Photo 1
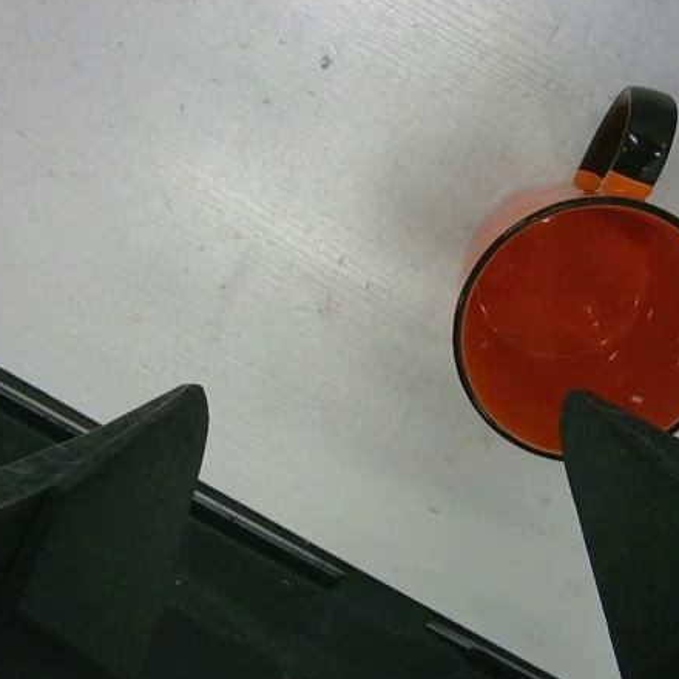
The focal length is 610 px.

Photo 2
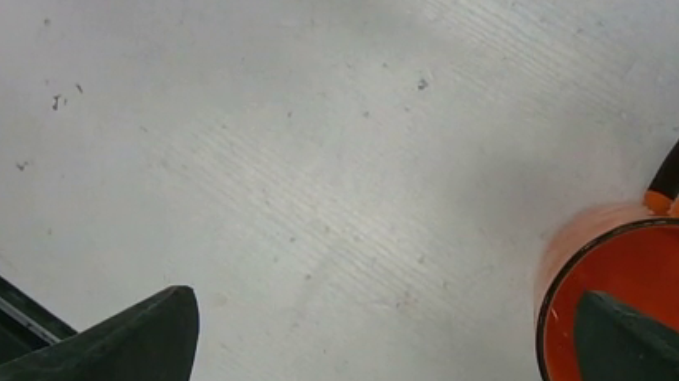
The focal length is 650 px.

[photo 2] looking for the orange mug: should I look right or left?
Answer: Right
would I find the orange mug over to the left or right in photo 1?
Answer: Right
